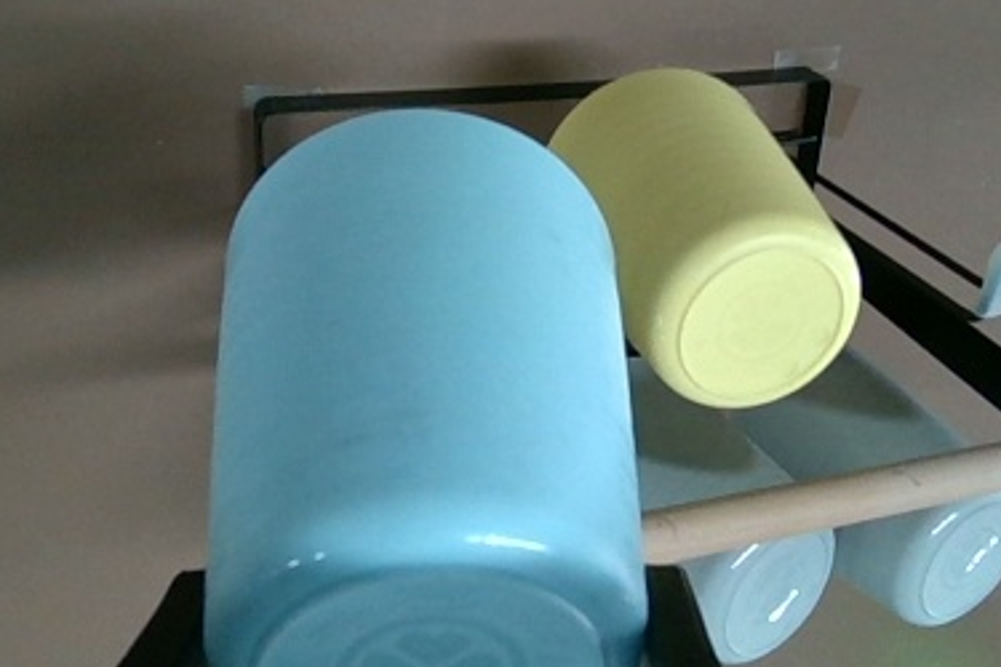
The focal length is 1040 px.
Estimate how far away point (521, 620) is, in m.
0.121
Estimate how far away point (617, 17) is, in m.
0.393
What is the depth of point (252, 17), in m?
0.348
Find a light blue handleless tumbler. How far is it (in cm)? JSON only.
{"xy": [428, 577], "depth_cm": 11.6}
